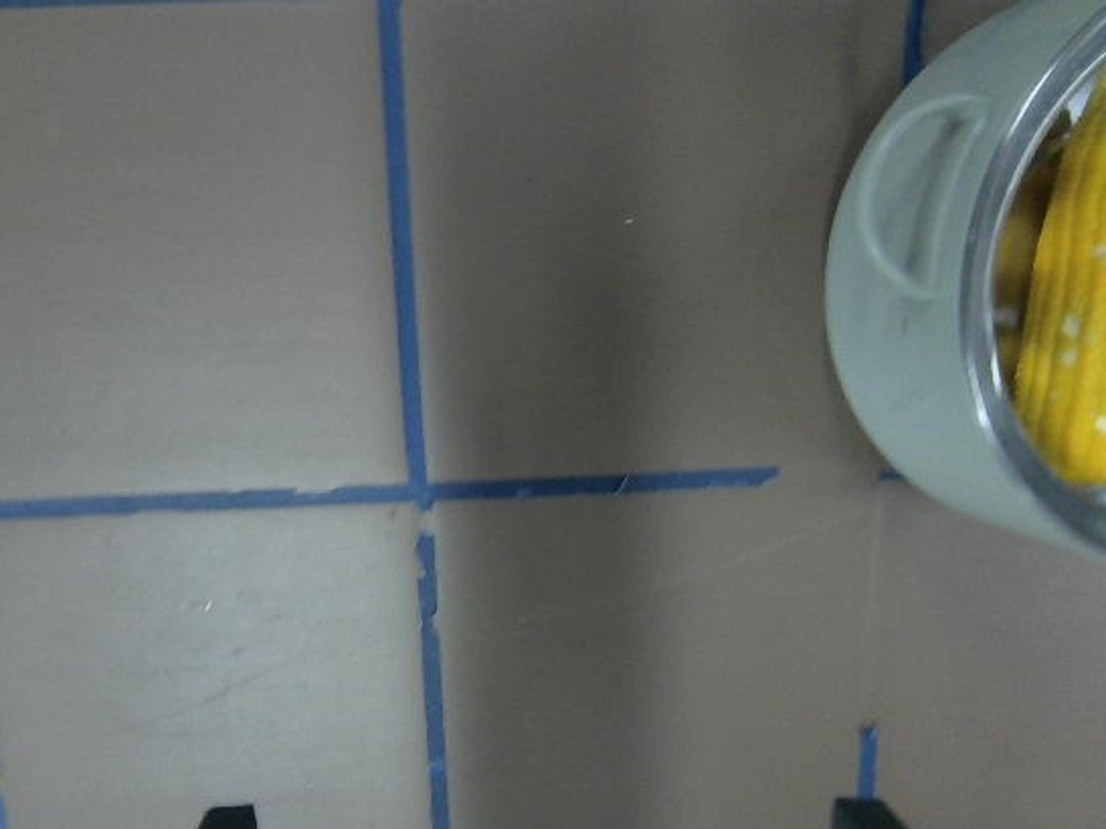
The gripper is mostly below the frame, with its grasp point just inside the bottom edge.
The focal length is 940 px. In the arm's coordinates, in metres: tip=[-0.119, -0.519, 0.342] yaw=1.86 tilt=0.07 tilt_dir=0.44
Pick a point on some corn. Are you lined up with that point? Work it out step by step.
Corn: at (1062, 342)
Where the gripper would land: (481, 483)
Gap right in the picture ≈ 0.253 m
Gap up in the picture ≈ 0.074 m
Picture right, in the arm's axes = (cos(yaw), sin(yaw)) = (cos(1.86), sin(1.86)) = (-0.285, 0.958)
Picture up, in the arm's axes = (-sin(yaw), cos(yaw)) = (-0.958, -0.285)
Move = gap right × picture right + gap up × picture up = 0.253 × (-0.285, 0.958) + 0.074 × (-0.958, -0.285) = (-0.143, 0.221) m
New position = tip + move = (-0.119, -0.519) + (-0.143, 0.221) = (-0.262, -0.298) m
Distance to move = √((-0.143)² + 0.221²) = 0.263 m
Lined up (within 0.02 m)? 0.263 ≥ 0.02, so no
